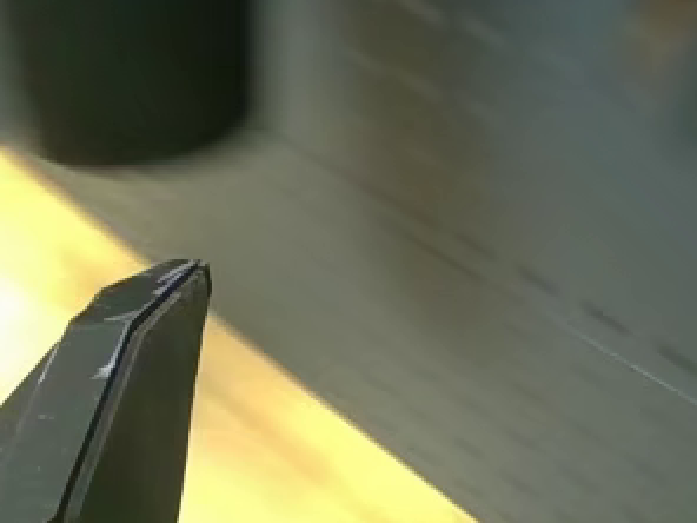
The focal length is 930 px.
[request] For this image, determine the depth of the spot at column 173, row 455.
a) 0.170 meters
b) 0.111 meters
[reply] b
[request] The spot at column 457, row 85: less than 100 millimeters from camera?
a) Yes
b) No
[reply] b
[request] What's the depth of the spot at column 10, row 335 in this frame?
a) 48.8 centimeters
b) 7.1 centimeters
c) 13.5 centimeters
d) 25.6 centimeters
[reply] a
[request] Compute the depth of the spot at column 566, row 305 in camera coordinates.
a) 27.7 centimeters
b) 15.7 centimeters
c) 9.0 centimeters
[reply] a
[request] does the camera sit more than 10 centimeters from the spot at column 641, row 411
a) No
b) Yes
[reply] b
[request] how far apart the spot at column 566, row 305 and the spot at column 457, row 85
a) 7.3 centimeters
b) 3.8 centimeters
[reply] a
